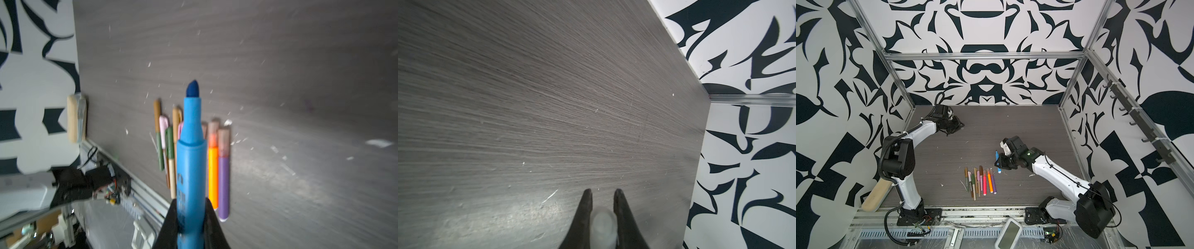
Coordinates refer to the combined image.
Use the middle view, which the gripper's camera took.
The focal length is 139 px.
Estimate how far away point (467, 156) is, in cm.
12.3
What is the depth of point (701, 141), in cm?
60.5
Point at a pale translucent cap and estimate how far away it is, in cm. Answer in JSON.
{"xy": [602, 224], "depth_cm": 6.4}
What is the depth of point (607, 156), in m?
0.24
